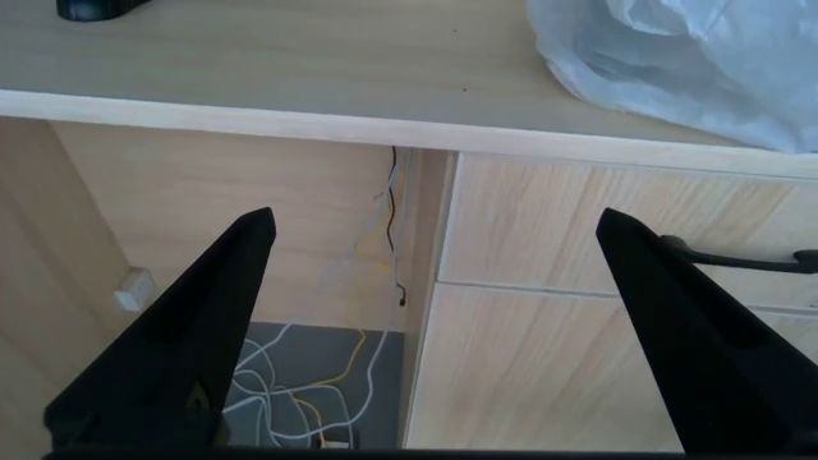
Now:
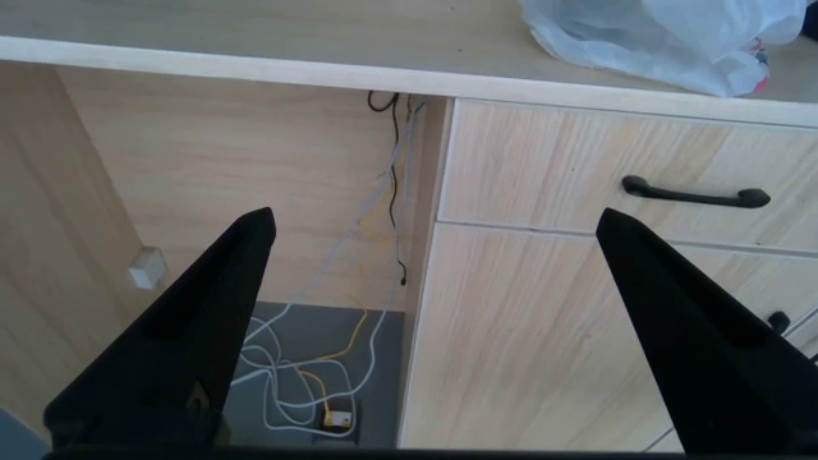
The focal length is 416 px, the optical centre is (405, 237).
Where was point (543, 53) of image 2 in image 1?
[565, 91]
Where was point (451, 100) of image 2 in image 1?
[454, 153]
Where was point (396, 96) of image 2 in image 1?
hidden
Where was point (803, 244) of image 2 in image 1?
out of view
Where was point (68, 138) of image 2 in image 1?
[45, 159]
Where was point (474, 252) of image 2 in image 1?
[480, 312]
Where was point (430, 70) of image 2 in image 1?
[428, 119]
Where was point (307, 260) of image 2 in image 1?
[302, 281]
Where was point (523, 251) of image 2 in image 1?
[536, 312]
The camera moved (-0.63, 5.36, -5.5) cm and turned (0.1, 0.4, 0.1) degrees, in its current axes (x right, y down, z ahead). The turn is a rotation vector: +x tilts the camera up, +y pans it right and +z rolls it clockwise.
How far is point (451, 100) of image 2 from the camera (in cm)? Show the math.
Match in image 1: (454, 153)
Lens distortion: small
Corrected for the turn = (454, 153) rotated by (-0.1, -0.4, -0.1) degrees = (451, 154)
Disparity in y = 154 − 100 = 54 px
Pixels from centre = 154 − 237 = -83 px
Depth = (focal length × move down − pixels from centre × move ahead) / disparity = (416 × 5.36 − (-83) × (-5.5)) / 54 = (2229.76 − 456.5) / 54 = 1773.26 / 54 = 32.8 cm
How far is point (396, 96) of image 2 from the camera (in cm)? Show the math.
Match in image 1: hidden, so can't triangulate
Depth ≈ 80.0 cm
